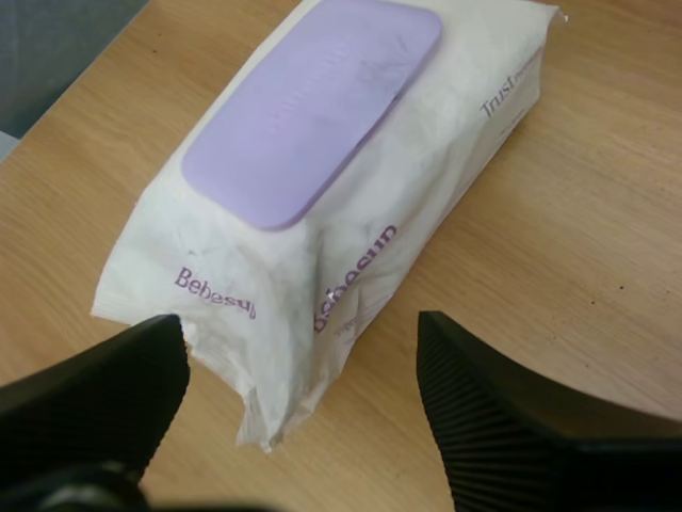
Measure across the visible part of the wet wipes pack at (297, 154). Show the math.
True span ≈ 11.7 cm
Endpoints: (218, 97), (424, 245)
Span in the image = √((424 - 218)² + (245 - 97)²) = 254 px
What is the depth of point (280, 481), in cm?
18.9
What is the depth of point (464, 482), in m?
0.083
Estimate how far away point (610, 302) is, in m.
0.180
